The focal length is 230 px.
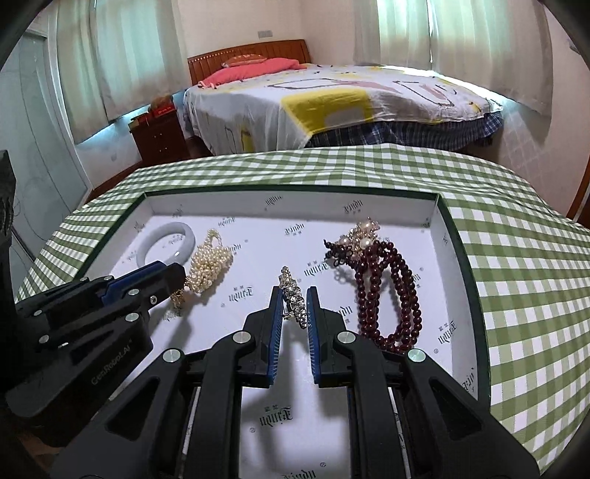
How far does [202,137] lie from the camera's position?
1.404 meters

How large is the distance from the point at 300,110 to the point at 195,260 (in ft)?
1.154

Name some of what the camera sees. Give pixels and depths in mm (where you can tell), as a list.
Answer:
- crystal brooch [293,302]: 122 mm
- pale jade bangle [168,241]
- dark red bead necklace [391,295]
- checked table [516,258]

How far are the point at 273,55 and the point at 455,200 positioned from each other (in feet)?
8.689

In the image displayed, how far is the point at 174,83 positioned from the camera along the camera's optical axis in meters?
1.585

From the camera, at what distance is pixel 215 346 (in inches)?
2.78

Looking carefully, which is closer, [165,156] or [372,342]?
[372,342]

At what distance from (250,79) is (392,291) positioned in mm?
1829

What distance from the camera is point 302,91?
0.433 meters

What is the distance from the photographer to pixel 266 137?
46.2 centimetres

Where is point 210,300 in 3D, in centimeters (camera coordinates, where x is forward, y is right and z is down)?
(16.0, -6.5, 4.8)

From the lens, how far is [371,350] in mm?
68

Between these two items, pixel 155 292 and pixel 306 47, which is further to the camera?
pixel 306 47

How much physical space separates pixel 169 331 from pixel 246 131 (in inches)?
21.93

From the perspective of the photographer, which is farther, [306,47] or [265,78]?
[306,47]

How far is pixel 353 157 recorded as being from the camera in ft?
1.081

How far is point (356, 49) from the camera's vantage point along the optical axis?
1.447m

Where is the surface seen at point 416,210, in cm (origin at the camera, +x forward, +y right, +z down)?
(17.9, 10.7, -2.4)
